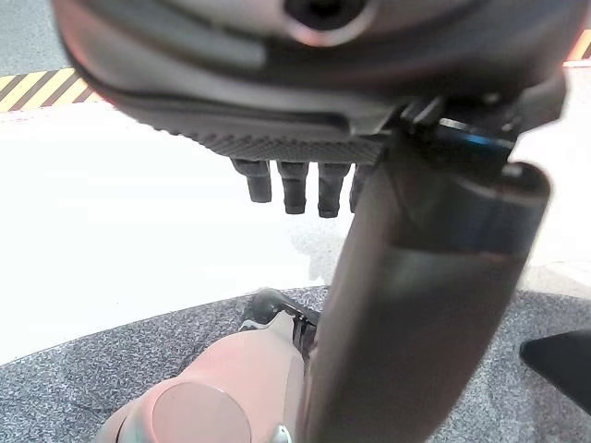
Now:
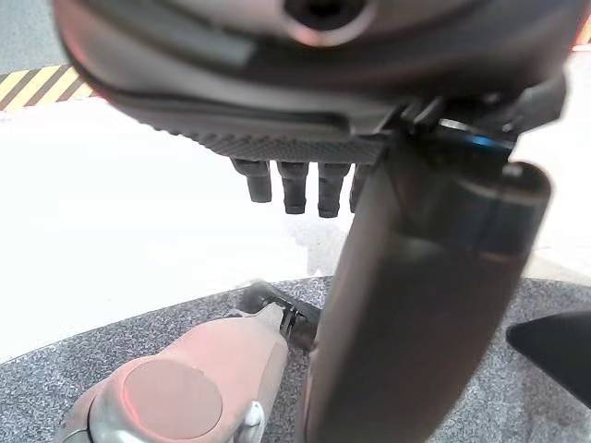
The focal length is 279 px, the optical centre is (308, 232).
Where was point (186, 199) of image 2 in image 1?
[198, 203]
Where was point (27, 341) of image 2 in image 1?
[33, 342]
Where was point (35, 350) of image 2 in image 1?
[40, 351]
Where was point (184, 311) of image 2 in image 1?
[192, 316]
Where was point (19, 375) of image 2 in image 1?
[24, 376]
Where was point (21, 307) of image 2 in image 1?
[29, 307]
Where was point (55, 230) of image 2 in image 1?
[67, 230]
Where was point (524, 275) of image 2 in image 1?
[539, 290]
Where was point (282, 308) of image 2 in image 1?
[291, 317]
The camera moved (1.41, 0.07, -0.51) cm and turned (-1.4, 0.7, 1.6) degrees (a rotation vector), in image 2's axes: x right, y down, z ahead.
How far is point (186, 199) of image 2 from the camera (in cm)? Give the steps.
Match in image 1: (198, 203)
Lens distortion: small
Corrected for the turn = (198, 203) rotated by (1.4, -0.7, -1.6) degrees = (193, 199)
Parallax in x = 193 - 186 = 7 px, too small to triangulate
Depth ≈ 52.3 cm
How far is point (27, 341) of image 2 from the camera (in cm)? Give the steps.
Match in image 1: (33, 342)
Lens distortion: small
Corrected for the turn = (33, 342) rotated by (1.4, -0.7, -1.6) degrees = (32, 343)
Parallax in x = 32 - 27 = 5 px, too small to triangulate
Depth ≈ 47.2 cm
